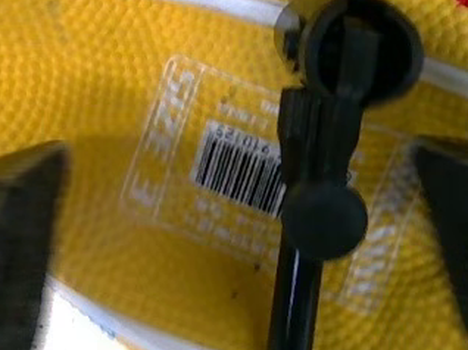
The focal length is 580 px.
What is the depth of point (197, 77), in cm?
10.9
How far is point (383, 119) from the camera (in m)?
0.103
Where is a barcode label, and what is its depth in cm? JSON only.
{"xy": [236, 165], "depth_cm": 10.8}
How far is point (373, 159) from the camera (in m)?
0.104
